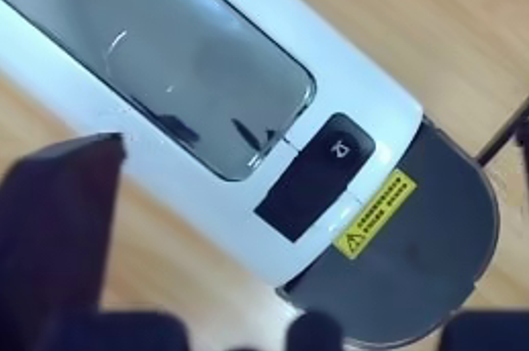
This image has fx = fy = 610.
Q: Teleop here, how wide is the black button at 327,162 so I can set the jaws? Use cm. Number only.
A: 2.1
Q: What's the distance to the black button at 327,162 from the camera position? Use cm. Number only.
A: 21.6
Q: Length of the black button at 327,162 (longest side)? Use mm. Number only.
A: 47
